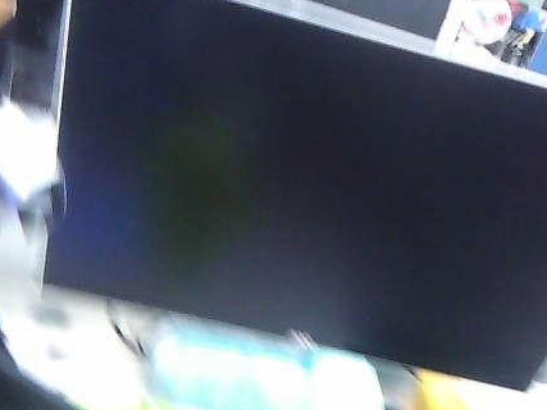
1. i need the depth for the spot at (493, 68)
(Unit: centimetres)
47.8
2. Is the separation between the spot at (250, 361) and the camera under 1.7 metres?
Yes
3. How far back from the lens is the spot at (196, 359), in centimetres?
65.2
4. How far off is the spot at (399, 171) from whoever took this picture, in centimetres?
50.9
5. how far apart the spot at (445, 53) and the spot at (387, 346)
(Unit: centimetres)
29.7
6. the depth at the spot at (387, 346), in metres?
0.597
